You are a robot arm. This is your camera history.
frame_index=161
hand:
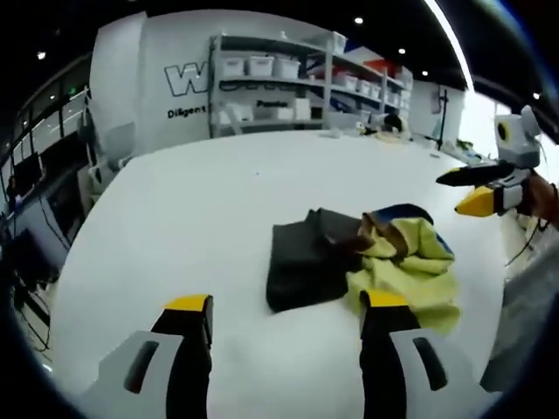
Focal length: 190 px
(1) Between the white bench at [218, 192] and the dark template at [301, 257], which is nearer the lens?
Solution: the dark template
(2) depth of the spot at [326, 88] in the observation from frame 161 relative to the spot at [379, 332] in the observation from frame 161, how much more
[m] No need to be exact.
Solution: 2.07 m
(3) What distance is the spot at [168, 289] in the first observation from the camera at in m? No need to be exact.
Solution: 0.17 m
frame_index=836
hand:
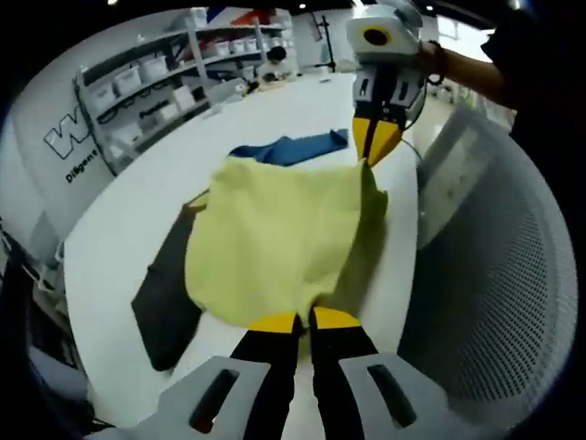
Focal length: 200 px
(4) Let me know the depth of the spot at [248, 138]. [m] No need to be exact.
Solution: 0.54 m
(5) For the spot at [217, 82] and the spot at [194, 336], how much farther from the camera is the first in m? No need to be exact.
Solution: 2.51 m
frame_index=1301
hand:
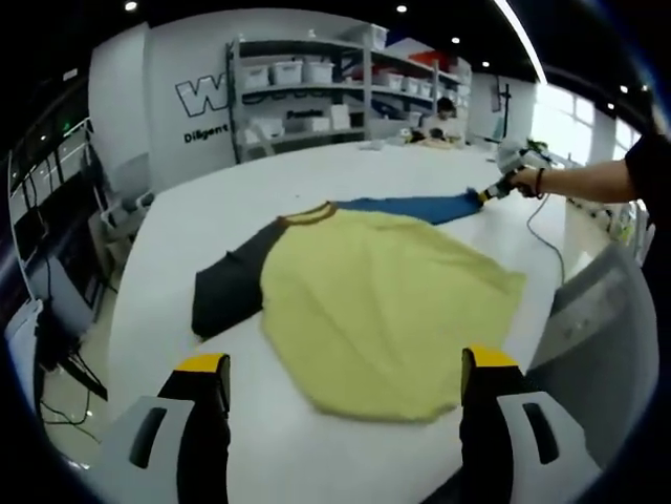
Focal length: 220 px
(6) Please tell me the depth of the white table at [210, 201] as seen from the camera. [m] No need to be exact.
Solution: 0.59 m
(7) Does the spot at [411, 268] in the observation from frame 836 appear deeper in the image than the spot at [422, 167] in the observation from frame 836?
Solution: no
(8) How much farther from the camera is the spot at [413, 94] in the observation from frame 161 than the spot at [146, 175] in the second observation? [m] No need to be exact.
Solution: 2.88 m
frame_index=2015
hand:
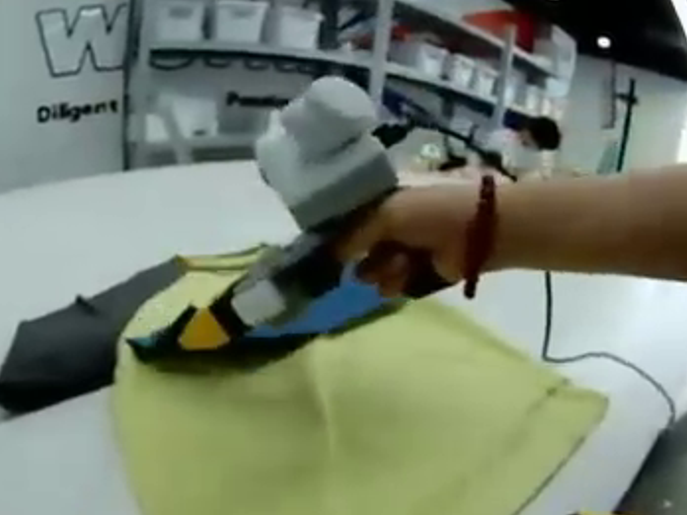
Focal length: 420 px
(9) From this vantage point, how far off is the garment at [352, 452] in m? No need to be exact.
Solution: 0.24 m
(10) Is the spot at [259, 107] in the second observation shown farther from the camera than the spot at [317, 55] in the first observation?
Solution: no
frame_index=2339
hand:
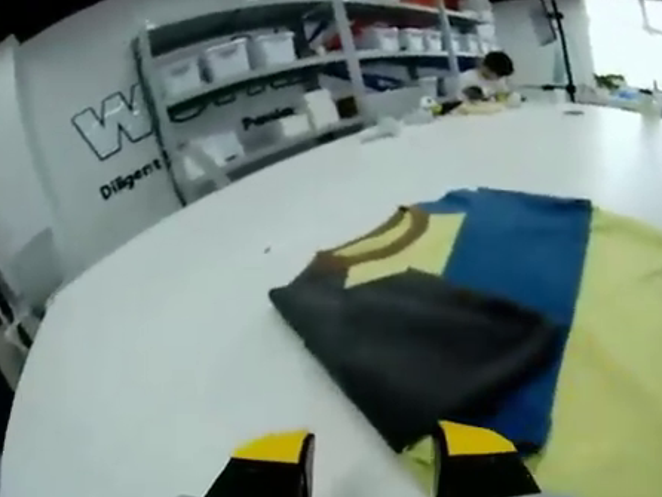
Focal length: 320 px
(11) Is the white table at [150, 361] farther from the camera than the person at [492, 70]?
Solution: no
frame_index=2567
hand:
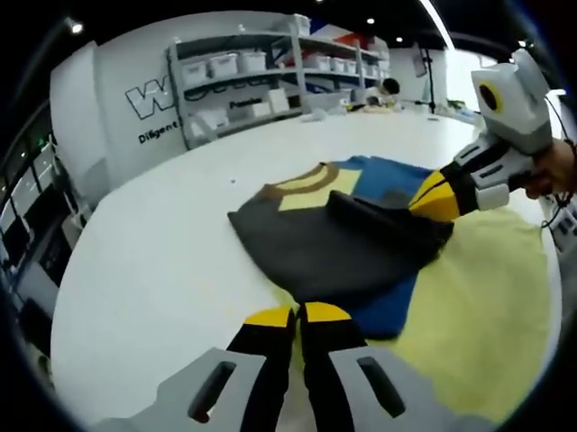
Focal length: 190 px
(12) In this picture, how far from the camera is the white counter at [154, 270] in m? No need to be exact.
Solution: 0.18 m
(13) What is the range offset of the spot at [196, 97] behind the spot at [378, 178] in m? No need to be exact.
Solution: 1.60 m
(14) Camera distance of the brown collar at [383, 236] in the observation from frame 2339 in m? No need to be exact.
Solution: 0.32 m
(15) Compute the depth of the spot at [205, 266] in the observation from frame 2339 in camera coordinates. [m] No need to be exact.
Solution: 0.40 m
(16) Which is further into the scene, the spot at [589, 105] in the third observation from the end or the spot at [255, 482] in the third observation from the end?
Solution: the spot at [589, 105] in the third observation from the end
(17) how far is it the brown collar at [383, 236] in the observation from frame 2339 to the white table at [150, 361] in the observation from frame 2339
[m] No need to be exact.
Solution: 0.26 m
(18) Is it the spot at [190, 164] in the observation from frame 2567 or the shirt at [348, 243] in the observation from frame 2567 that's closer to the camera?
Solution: the shirt at [348, 243] in the observation from frame 2567
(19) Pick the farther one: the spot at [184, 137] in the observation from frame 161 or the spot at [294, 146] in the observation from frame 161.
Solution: the spot at [184, 137] in the observation from frame 161
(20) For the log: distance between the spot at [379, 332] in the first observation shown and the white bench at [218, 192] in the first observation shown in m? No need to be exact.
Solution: 0.36 m
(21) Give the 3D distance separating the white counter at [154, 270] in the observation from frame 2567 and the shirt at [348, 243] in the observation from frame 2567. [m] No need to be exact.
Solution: 0.22 m
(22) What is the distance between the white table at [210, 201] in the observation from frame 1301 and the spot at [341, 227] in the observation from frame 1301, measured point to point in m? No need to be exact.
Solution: 0.44 m
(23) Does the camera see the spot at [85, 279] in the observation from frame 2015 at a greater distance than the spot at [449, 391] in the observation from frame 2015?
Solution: yes
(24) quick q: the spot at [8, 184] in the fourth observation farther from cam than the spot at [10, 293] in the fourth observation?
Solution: yes
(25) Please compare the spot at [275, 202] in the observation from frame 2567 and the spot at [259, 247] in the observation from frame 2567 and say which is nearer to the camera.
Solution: the spot at [259, 247] in the observation from frame 2567
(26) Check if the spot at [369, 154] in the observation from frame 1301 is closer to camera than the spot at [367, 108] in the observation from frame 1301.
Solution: yes
